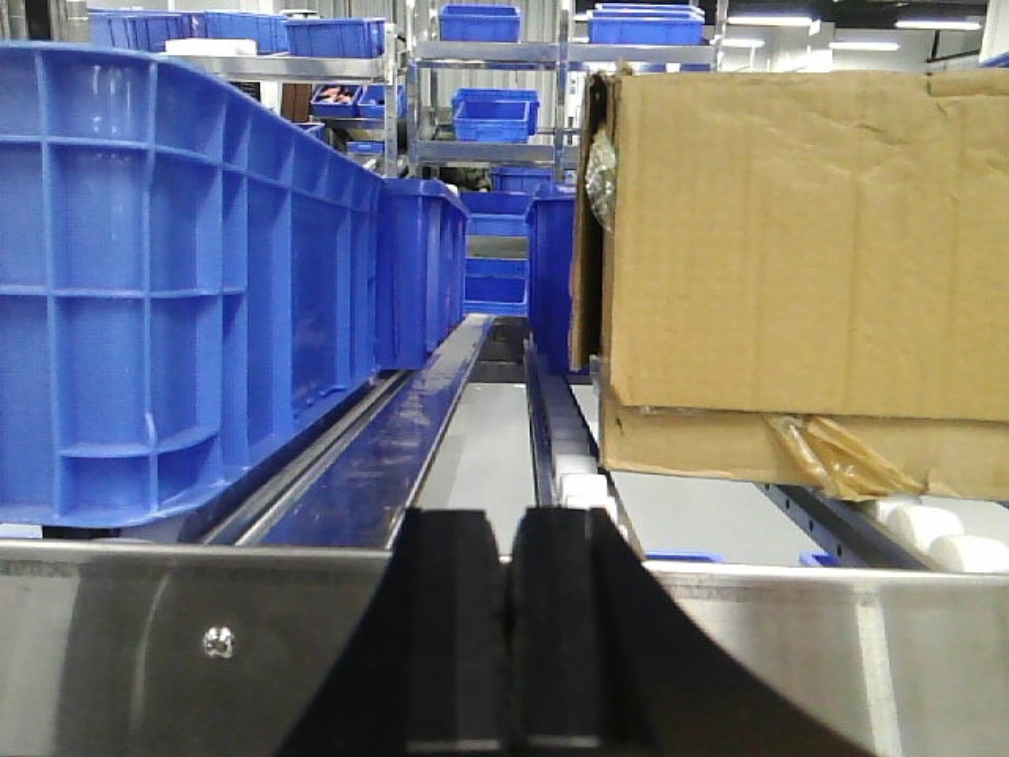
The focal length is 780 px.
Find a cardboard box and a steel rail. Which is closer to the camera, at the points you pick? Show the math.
Cardboard box: pixel (804, 235), depth ≈ 35.8 cm
Steel rail: pixel (189, 645), depth ≈ 22.3 cm
Compare the depths: 22.3 < 35.8
Closer to the camera: steel rail
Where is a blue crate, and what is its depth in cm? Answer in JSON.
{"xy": [174, 284], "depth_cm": 28.4}
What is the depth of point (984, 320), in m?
0.35
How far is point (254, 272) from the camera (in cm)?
35.2
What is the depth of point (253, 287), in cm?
35.0
